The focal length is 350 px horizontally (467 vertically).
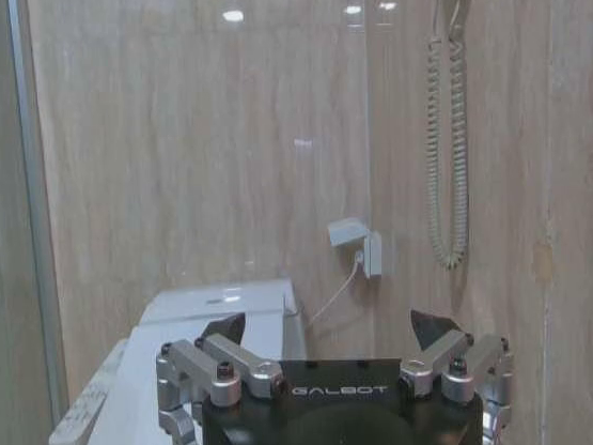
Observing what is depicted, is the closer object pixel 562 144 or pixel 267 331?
pixel 562 144

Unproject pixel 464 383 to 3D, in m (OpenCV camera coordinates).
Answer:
(0.067, 0.048, 0.135)

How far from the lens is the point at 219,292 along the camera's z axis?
984 mm

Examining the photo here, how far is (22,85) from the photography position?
3.582ft

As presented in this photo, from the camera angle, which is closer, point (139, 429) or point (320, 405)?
point (320, 405)

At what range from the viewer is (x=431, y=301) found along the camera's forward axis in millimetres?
637

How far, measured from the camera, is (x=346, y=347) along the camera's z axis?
1162 millimetres

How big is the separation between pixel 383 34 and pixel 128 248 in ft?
3.046

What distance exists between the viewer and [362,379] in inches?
5.64

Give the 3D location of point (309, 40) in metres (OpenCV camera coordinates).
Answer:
(0.041, -0.435, 1.095)

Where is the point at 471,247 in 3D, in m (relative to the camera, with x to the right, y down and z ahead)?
(0.250, 0.027, 0.480)

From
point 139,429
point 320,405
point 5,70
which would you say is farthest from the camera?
point 5,70

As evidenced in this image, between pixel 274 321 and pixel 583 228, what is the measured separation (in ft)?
2.132

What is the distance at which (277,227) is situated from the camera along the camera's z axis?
1151mm

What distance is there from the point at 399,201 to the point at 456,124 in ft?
1.101

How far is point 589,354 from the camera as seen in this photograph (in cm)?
28.9

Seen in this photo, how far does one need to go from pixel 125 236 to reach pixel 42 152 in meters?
0.320

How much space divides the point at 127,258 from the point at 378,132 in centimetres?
85.7

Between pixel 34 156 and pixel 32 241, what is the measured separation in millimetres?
199

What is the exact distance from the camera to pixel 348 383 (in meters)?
0.141

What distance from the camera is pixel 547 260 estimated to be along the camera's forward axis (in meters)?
0.336

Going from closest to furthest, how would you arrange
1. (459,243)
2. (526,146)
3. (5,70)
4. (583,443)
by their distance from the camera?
1. (583,443)
2. (526,146)
3. (459,243)
4. (5,70)

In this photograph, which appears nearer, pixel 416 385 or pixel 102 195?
pixel 416 385
